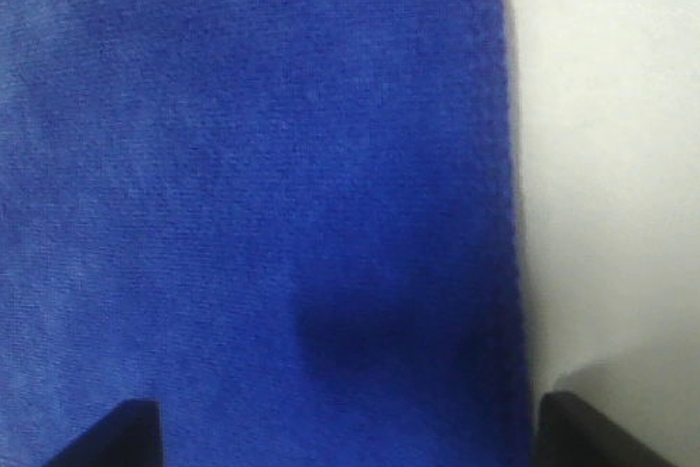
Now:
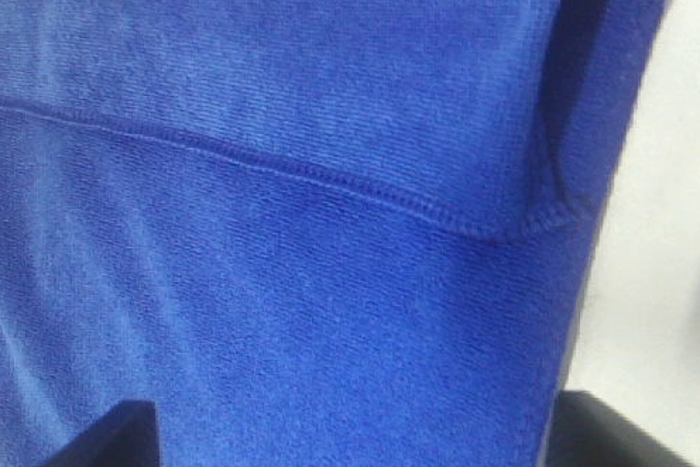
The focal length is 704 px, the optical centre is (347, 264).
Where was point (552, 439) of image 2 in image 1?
on the gripper
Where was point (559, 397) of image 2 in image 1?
on the gripper
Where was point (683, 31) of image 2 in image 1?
out of view
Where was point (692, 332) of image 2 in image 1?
out of view
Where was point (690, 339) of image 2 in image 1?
out of view
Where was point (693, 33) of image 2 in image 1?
out of view
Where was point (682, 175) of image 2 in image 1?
out of view
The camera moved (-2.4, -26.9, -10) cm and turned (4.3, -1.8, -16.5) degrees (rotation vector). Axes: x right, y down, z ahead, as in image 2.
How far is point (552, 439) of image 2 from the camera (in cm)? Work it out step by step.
In image 1: it moves with the camera, so can't triangulate
Depth ~ 11.8 cm
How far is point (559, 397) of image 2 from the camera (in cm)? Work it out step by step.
In image 1: it moves with the camera, so can't triangulate
Depth ~ 11.7 cm
